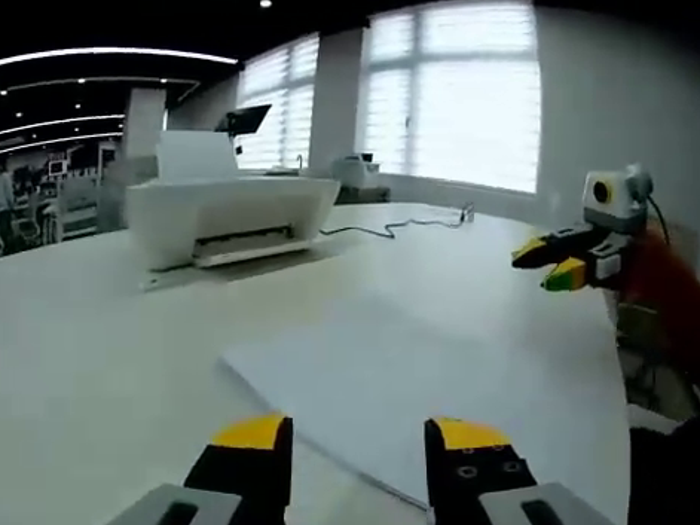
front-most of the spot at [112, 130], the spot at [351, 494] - The spot at [351, 494].
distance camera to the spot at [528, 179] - 2058 mm.
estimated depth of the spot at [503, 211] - 2229 mm.
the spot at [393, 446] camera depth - 180 mm.
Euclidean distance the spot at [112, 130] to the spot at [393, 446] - 7010 mm.
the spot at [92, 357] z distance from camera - 221 mm.
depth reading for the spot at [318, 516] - 125 mm.
